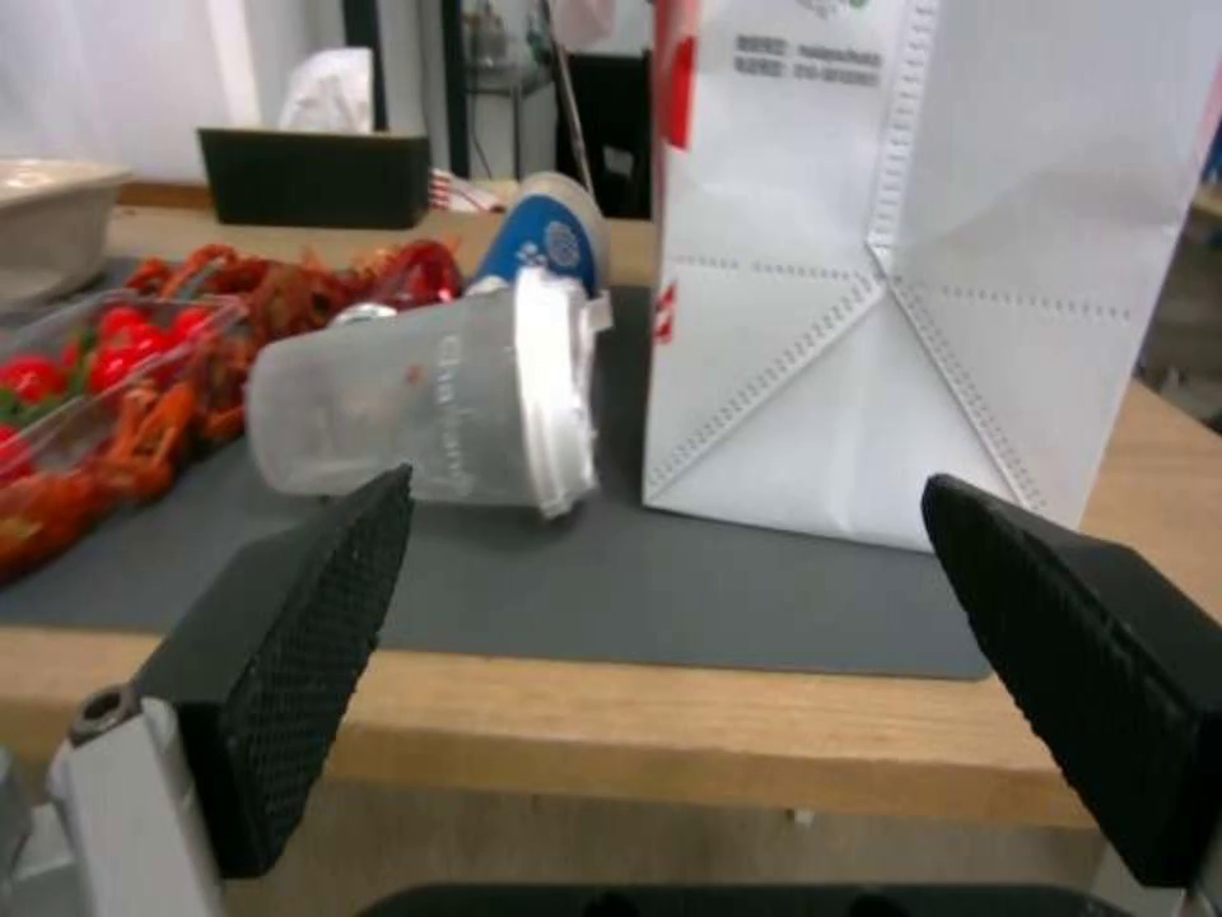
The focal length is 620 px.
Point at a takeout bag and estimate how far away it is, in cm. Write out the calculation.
Location: (880, 293)
Edges: (659, 262), (1164, 278)
Size in the image = √((1164 - 659)² + (278 - 262)²) = 505 px
True size ≈ 19.4 cm
Depth = focal length × true size / size in the image = 620 × 19.4 / 505 = 23.8 cm
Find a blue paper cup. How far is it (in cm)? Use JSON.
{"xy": [551, 242], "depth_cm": 44.0}
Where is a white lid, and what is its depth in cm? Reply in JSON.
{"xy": [555, 398], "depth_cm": 27.2}
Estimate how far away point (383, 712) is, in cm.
22.0
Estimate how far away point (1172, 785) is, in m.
0.070
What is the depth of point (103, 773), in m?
0.061
